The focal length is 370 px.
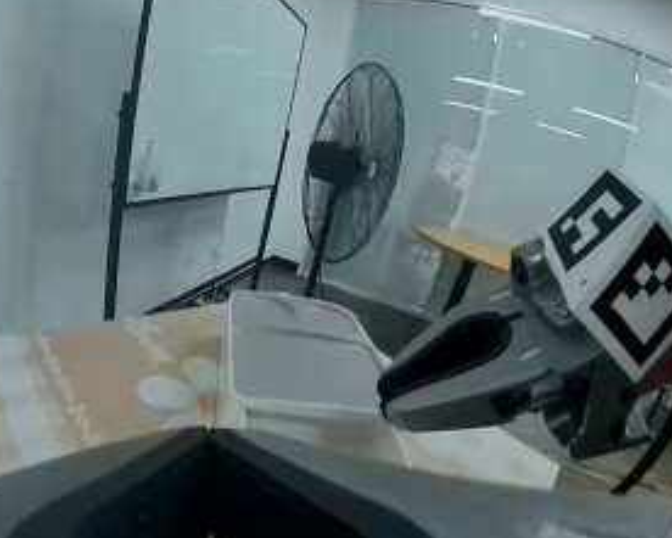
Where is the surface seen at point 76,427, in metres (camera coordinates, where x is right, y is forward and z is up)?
(-0.264, 0.312, -0.181)

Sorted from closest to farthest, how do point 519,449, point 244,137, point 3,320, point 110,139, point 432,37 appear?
point 519,449 → point 3,320 → point 110,139 → point 244,137 → point 432,37

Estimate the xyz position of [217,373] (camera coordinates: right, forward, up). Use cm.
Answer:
(-15.8, 48.9, -15.0)

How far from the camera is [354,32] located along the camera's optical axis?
253.4 centimetres

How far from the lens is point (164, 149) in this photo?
960mm

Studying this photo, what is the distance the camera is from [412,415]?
0.727 feet

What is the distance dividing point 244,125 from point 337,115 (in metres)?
0.371

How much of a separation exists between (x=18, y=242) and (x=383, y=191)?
1333 mm

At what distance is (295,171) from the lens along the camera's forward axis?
9.226ft

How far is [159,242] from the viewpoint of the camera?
4.968ft

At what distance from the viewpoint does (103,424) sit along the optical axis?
332 mm

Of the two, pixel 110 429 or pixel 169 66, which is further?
pixel 169 66

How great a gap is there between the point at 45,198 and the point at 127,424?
91.2 cm

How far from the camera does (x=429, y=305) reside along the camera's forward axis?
2.984m

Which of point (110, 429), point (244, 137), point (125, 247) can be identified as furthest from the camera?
point (244, 137)

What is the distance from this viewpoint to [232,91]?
1222 mm

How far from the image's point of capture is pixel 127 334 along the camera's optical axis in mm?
496

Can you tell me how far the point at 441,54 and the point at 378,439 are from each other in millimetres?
2807

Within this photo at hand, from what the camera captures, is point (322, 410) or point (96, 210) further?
point (96, 210)

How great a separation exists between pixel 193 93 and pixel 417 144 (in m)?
2.001

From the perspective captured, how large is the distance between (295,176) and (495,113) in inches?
59.87

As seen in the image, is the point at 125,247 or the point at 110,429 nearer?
the point at 110,429

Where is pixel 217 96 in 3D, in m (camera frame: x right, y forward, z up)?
(-0.378, 1.148, 0.605)
